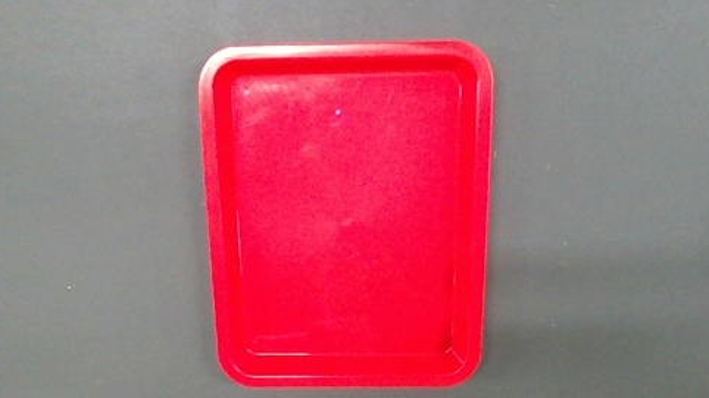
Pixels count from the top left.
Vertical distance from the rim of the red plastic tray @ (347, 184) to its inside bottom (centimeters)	2.2
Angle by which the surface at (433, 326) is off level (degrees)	1
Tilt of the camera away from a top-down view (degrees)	8
